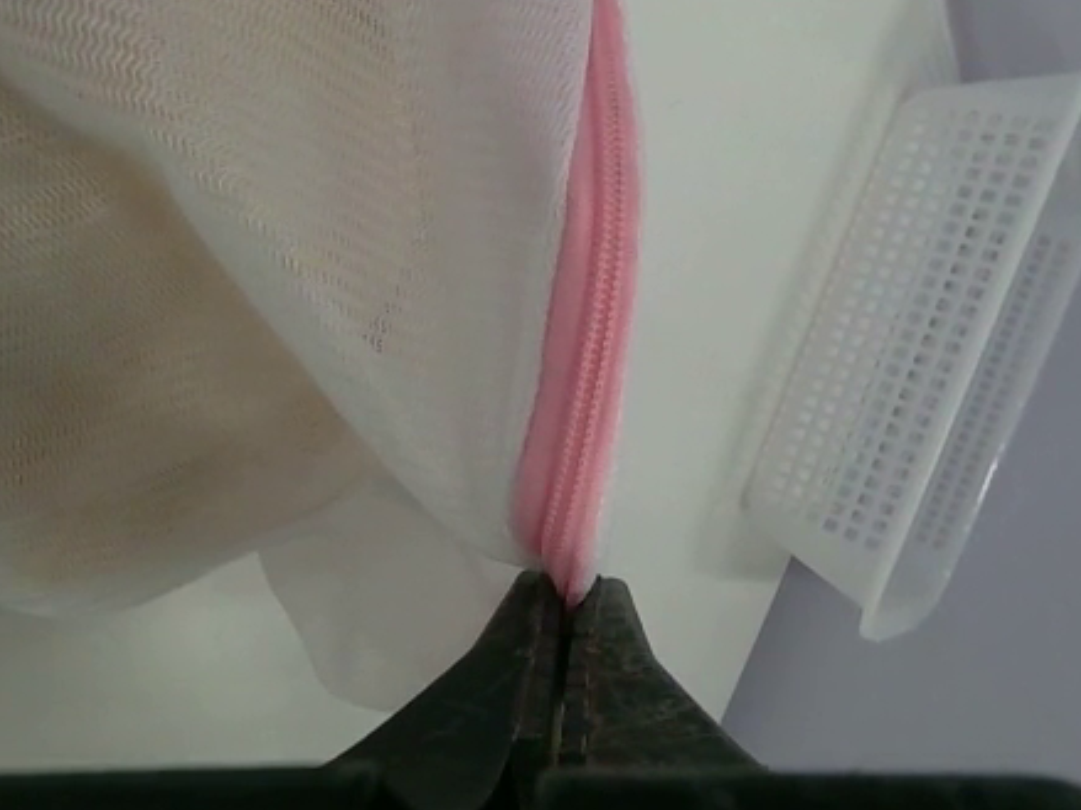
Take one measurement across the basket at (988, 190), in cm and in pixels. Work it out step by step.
Real span: about 29.0 cm
Opposite edges: (823, 577), (1038, 80)
Span in pixels = sqrt((1038 - 823)^2 + (577 - 80)^2) = 542 px
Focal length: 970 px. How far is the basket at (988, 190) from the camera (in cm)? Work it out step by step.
Depth = focal length * real span / span in pixels = 970 * 29.0 / 542 = 51.9 cm
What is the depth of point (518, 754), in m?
0.080
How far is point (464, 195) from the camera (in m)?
0.164
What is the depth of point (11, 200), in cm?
16.9
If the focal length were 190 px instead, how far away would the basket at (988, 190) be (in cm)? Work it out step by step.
Depth = focal length * real span / span in pixels = 190 * 29.0 / 542 = 10.2 cm
